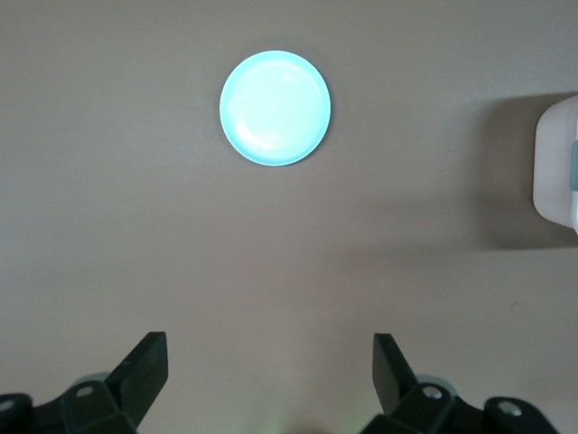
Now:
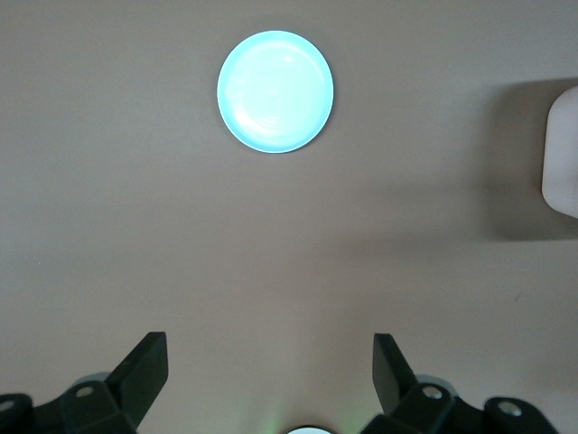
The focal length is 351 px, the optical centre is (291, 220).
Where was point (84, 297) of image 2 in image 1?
[89, 307]
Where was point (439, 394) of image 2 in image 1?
on the gripper
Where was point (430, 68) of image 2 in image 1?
[423, 84]
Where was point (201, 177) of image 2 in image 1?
[204, 190]
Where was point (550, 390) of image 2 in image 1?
[549, 398]
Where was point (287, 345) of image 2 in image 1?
[288, 354]
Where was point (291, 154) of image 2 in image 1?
[290, 167]
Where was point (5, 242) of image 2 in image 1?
[14, 254]
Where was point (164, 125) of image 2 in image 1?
[169, 140]
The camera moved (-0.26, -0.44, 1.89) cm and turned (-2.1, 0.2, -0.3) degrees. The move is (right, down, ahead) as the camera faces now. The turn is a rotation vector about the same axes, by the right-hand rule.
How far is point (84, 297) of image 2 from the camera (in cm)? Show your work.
Match in image 1: (89, 307)
Lens distortion: small
Without the rotation = (89, 307) rotated by (2.1, -0.2, 0.3) degrees = (89, 293)
Disparity in x = 89 - 84 = 5 px, too small to triangulate
Estimated depth ~ 66.5 cm
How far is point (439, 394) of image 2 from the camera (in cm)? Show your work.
Match in image 1: it moves with the camera, so can't triangulate
Estimated depth ~ 10.3 cm
